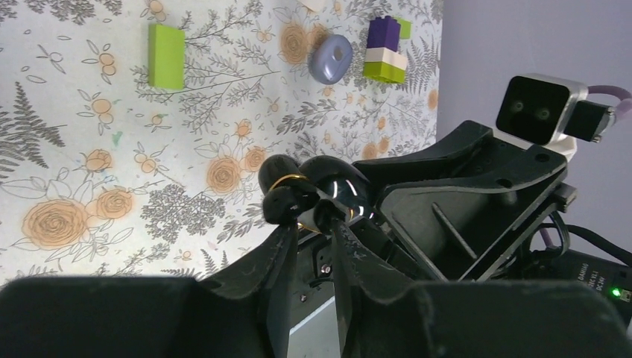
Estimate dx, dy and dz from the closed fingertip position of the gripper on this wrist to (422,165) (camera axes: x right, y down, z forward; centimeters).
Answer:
(6.4, -2.8, 3.9)

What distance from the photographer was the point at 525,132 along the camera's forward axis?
0.737 ft

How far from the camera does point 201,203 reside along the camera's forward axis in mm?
333

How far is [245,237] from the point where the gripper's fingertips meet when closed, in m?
0.253

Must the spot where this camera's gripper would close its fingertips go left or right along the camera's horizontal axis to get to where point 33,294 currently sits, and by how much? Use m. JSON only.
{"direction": "left", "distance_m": 0.027}

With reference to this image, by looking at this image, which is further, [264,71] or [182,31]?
[264,71]

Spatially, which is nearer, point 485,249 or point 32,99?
point 485,249

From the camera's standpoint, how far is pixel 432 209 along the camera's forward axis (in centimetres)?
16.3

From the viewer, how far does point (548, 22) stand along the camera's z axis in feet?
1.682

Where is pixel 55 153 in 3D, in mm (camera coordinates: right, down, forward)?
(-198, -22, 240)

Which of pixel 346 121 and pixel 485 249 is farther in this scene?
pixel 346 121

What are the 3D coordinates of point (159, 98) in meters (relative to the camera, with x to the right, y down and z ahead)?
(-0.141, -0.074, 0.283)

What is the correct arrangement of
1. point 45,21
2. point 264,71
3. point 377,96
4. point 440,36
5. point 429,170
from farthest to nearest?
point 440,36
point 377,96
point 264,71
point 45,21
point 429,170

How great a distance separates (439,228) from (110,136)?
0.261m

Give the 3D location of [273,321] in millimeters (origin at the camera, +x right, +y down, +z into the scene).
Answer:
(-10, 32, 74)

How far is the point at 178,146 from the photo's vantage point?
0.304m

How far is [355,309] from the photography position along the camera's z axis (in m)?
0.062

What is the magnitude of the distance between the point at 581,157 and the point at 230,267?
2.151 ft

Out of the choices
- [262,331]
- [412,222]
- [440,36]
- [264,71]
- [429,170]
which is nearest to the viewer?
[262,331]

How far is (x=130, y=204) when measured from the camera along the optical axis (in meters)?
0.285

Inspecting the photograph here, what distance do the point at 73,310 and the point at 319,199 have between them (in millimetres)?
113

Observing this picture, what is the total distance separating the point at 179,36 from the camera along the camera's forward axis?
271mm

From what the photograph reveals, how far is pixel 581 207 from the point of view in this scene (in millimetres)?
559

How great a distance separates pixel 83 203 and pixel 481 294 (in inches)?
12.11

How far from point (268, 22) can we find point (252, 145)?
134 mm

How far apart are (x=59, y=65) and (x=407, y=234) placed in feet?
0.877

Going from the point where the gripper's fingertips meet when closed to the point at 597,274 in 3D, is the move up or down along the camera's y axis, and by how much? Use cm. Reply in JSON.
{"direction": "down", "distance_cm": 4.2}
